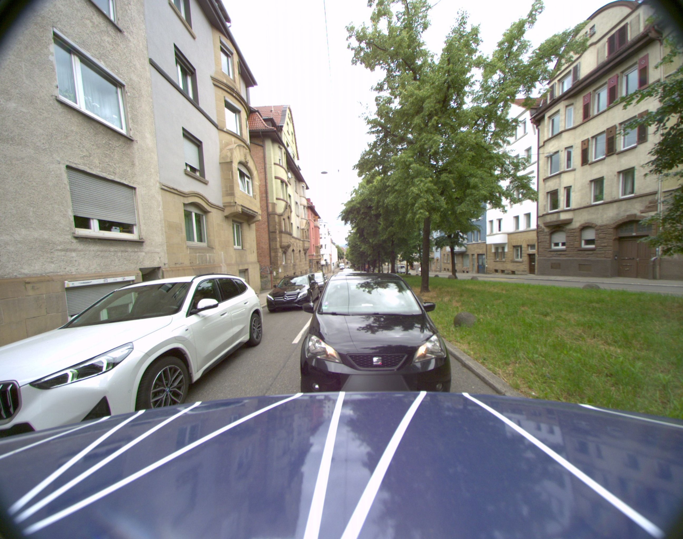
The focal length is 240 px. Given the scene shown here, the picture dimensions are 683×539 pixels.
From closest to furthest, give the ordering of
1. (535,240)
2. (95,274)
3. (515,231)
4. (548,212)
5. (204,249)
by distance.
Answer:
1. (95,274)
2. (204,249)
3. (548,212)
4. (535,240)
5. (515,231)

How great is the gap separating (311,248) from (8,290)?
40.4 metres

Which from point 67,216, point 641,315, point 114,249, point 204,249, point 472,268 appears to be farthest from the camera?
point 472,268

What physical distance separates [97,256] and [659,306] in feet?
46.5

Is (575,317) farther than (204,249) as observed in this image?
No

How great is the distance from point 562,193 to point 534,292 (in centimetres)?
1646

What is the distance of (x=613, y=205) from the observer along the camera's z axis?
54.0 feet

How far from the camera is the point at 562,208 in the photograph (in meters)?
19.9

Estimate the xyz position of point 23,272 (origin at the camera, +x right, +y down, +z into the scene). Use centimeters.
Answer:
(-654, 0, 491)

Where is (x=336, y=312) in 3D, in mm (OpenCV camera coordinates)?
(-113, 728, 4297)

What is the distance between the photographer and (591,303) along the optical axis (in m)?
6.46

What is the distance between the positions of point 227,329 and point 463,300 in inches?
320

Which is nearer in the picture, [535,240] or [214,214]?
[214,214]

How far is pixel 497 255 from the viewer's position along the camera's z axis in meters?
29.9

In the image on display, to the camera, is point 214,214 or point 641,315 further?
point 214,214

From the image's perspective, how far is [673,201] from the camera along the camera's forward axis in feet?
14.1

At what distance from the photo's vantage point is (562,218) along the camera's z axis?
65.2 feet

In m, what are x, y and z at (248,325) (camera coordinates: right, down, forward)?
(-1.98, 1.12, 5.04)

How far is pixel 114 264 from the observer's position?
6.81m

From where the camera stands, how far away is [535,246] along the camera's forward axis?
79.9 feet

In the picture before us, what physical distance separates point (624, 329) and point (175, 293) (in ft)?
25.2

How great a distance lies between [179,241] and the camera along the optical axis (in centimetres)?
951

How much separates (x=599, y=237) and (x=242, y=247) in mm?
25322
